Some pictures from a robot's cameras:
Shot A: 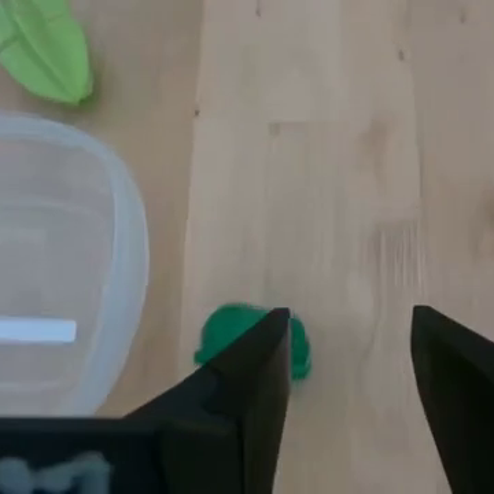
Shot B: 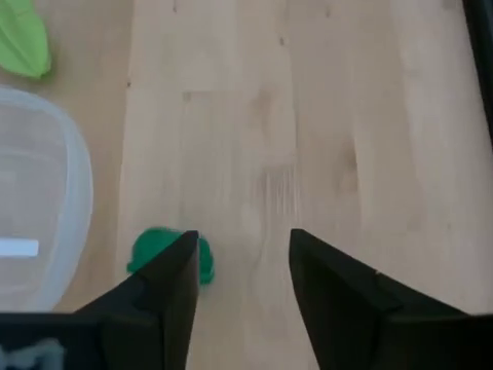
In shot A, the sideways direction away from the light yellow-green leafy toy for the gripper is right.
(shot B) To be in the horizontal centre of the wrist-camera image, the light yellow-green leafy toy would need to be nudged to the right.
